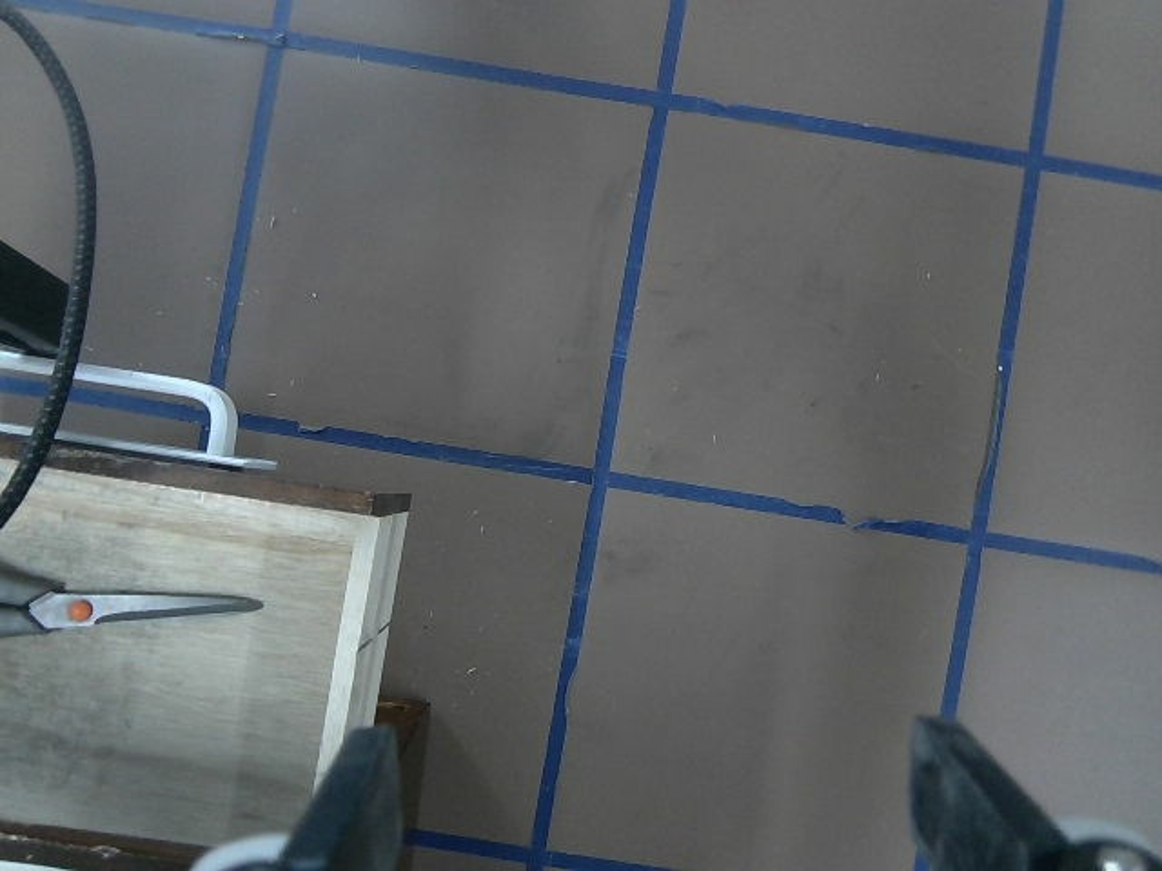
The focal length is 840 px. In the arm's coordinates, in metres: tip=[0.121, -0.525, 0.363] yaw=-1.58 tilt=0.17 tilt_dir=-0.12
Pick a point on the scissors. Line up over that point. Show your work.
Scissors: at (33, 606)
Going straight down, the gripper lands at: (600, 570)
Offset right in the image: about -0.257 m
Offset up in the image: about 0.003 m
Image right, in the arm's axes = (cos(yaw), sin(yaw)) = (cos(-1.58), sin(-1.58)) = (-0.009, -1.000)
Image up, in the arm's axes = (-sin(yaw), cos(yaw)) = (1.000, -0.009)
Move = offset right * image right + offset up * image up = -0.257 * (-0.009, -1.000) + 0.003 * (1.000, -0.009) = (0.005, 0.257) m
Goal = tip + move = (0.121, -0.525) + (0.005, 0.257) = (0.126, -0.268) m
Length of the move = sqrt(0.005^2 + 0.257^2) = 0.257 m
Lined up to begin with (within 0.02 m)? 0.257 >= 0.02, so no
